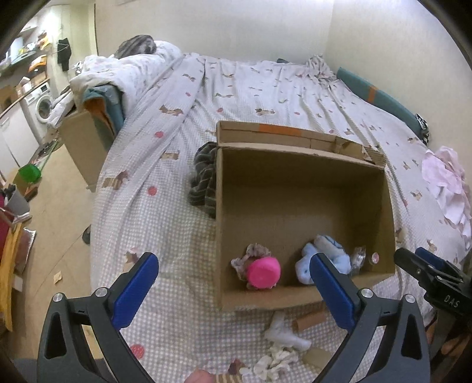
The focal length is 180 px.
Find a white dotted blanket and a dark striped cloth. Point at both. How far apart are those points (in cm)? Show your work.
White dotted blanket: pixel (165, 223), depth ~ 30.7 cm
Dark striped cloth: pixel (203, 179), depth ~ 31.6 cm
Gap in the image plane ~ 10.4 cm
Depth gap = 31.6 - 30.7 = 0.9 cm
Straight-line distance = sqrt(gap in the image plane**2 + depth gap**2) = sqrt(10.4**2 + 0.9**2) = 10.4 cm
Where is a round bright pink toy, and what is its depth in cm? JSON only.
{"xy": [263, 271], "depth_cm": 22.5}
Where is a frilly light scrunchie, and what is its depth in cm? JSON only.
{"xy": [251, 256], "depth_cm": 27.2}
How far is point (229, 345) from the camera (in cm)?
19.2
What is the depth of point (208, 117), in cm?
55.1
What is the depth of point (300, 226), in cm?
29.7
